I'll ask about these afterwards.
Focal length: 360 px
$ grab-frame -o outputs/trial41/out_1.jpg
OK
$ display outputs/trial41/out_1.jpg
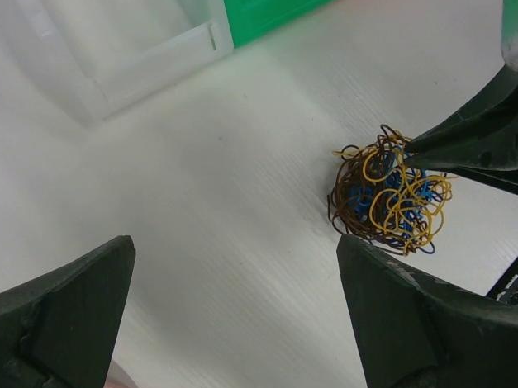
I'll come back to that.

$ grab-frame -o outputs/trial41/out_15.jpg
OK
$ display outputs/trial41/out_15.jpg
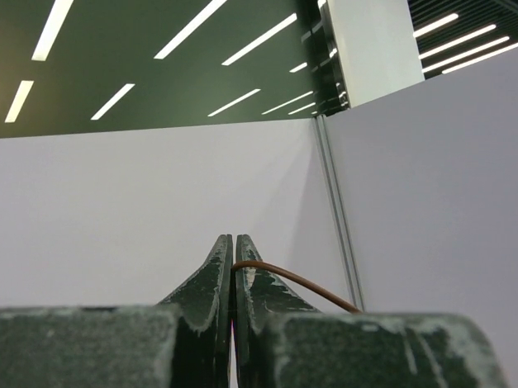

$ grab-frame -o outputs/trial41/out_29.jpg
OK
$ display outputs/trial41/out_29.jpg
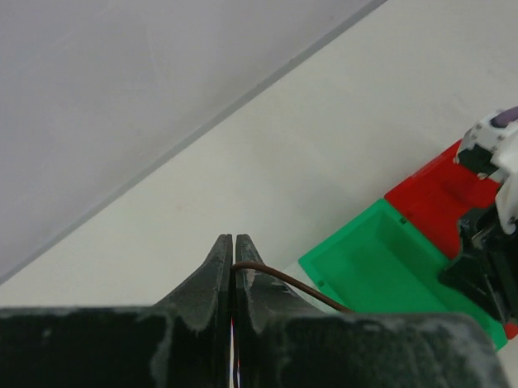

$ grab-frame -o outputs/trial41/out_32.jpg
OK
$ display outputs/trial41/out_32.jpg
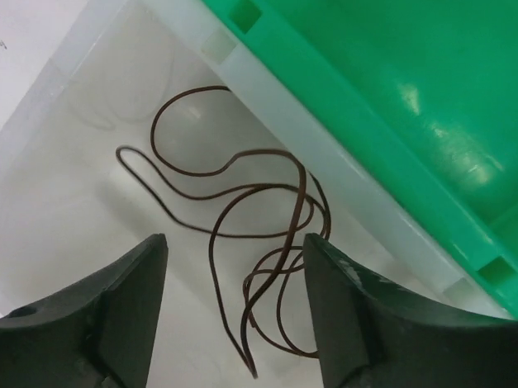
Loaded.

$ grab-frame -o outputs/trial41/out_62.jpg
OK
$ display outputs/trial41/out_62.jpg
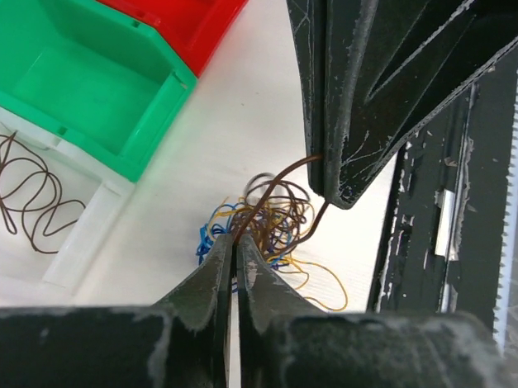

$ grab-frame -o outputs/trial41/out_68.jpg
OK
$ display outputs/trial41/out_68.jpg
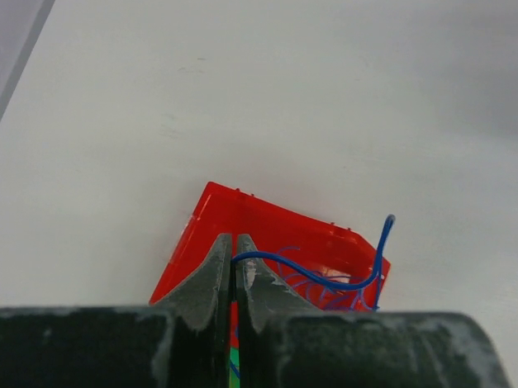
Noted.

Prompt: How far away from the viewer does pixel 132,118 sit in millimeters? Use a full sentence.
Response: The photo places pixel 132,118 at a depth of 441 mm.

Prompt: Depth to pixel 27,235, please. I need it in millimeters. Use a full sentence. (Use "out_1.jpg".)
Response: The camera's distance to pixel 27,235 comes out to 259 mm.

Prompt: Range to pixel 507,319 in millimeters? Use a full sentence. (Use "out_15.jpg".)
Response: Looking through the camera, pixel 507,319 is about 800 mm away.

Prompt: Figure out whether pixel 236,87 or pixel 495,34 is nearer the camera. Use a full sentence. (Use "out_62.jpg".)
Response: The nearer to the camera, of pixel 495,34 and pixel 236,87, is pixel 495,34.

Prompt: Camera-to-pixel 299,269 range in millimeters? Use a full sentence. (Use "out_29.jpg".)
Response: Along the camera's viewing axis, pixel 299,269 is 442 mm out.

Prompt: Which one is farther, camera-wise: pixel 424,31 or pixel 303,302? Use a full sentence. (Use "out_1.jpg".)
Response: Measured from the camera, the farther of pixel 424,31 and pixel 303,302 is pixel 424,31.

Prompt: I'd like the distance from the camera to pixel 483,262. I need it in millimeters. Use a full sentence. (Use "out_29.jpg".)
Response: The camera's distance to pixel 483,262 comes out to 274 mm.

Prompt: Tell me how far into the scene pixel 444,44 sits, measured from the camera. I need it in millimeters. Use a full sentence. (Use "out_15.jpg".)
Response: Relative to the camera, pixel 444,44 sits at a depth of 2750 mm.

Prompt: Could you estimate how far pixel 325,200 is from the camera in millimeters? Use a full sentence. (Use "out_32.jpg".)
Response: Pixel 325,200 is at a depth of 170 mm.

